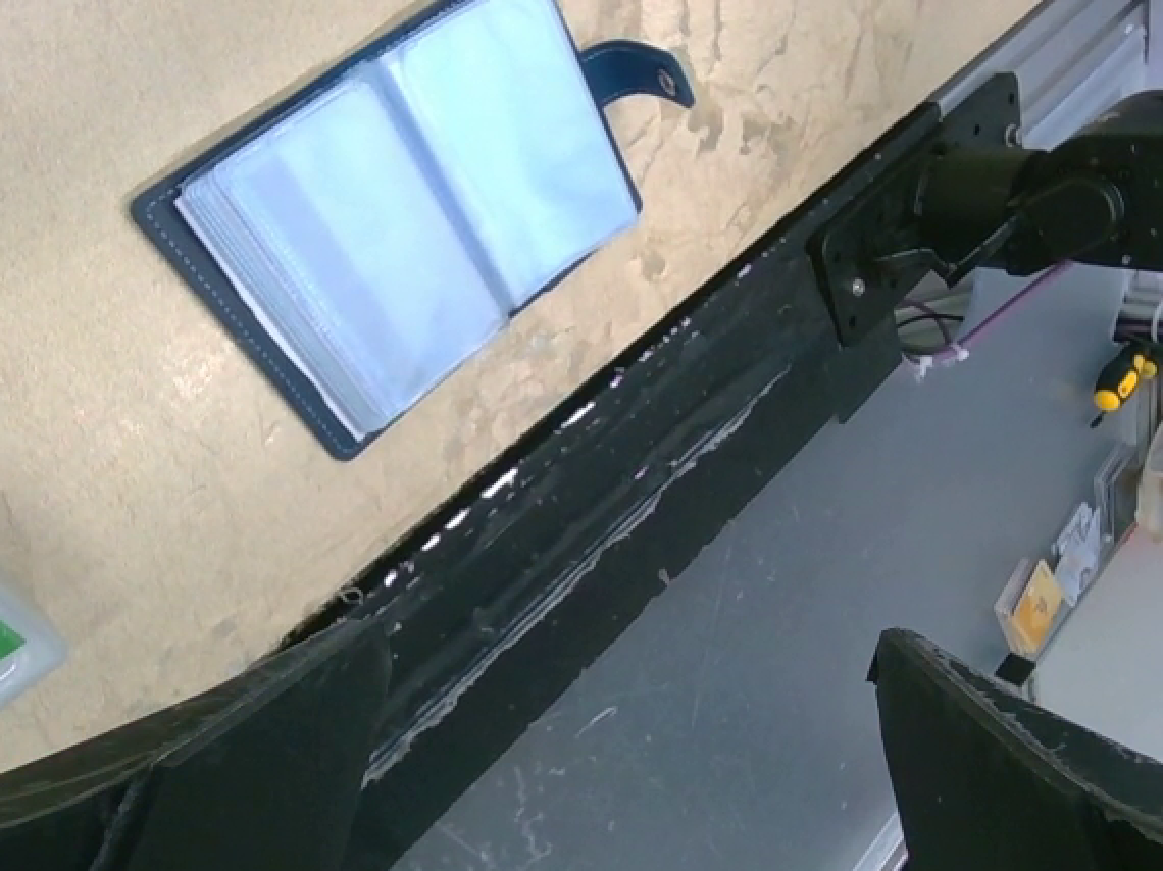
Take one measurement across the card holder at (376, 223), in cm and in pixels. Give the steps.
True size ~ 14.8 cm
Edge pixels: (233, 336), (576, 50)
Apparent size = sqrt((576 - 233)**2 + (336 - 50)**2) = 447 px
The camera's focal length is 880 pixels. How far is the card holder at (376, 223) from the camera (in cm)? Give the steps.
Depth = focal length * true size / apparent size = 880 * 14.8 / 447 = 29.1 cm
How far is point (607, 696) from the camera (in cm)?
43.1
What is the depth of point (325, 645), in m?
0.125
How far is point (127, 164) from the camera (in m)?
0.238
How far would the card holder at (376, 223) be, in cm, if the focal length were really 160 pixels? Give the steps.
Depth = focal length * true size / apparent size = 160 * 14.8 / 447 = 5.3 cm
